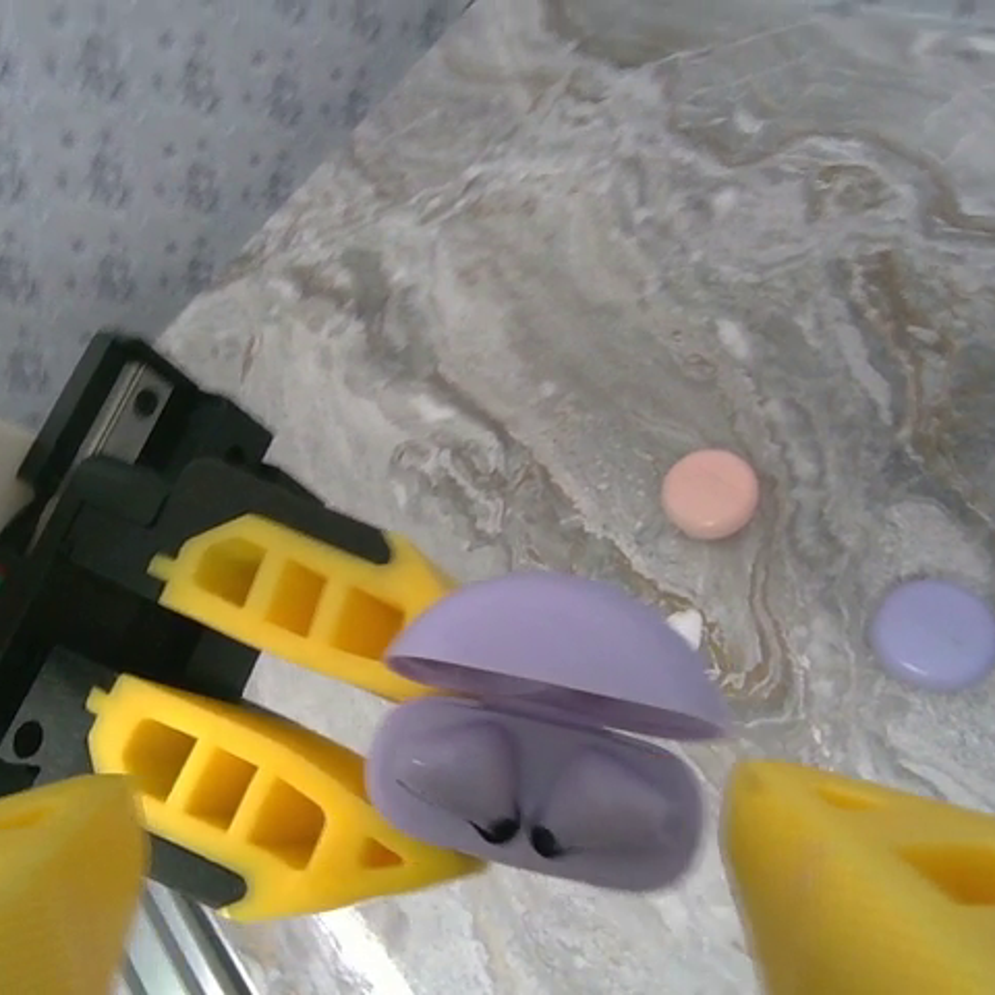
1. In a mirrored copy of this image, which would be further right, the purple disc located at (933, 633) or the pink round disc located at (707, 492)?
the pink round disc
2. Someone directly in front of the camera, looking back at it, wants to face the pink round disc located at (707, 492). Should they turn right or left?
left
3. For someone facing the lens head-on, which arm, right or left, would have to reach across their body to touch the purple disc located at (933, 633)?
right
